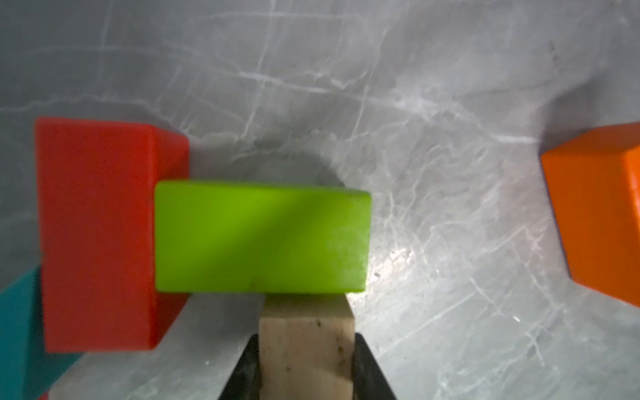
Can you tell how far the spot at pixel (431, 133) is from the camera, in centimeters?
Roughly 11 centimeters

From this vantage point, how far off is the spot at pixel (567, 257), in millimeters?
Roughly 118 millimeters

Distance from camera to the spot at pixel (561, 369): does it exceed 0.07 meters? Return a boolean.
True

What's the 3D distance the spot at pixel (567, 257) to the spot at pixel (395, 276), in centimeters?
Roughly 8 centimeters

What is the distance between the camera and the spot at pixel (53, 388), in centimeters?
Roughly 10 centimeters

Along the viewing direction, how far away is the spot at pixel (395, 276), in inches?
Roughly 4 inches

